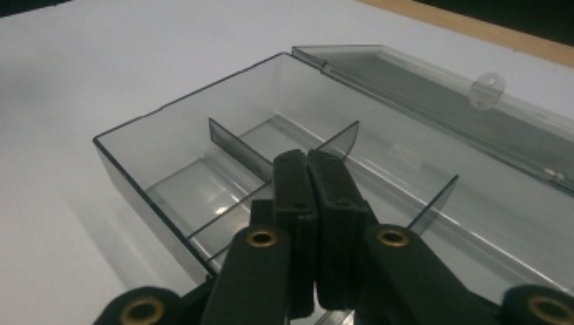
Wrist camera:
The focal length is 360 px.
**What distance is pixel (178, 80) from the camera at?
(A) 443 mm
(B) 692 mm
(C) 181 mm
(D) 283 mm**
(D)

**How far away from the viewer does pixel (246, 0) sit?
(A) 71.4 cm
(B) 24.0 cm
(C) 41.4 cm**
(C)

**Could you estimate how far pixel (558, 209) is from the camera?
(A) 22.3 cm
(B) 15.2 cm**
(B)

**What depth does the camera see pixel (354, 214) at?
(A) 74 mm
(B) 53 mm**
(A)

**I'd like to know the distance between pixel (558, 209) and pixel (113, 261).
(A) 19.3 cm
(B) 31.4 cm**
(A)

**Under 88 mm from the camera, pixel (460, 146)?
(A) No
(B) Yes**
(A)

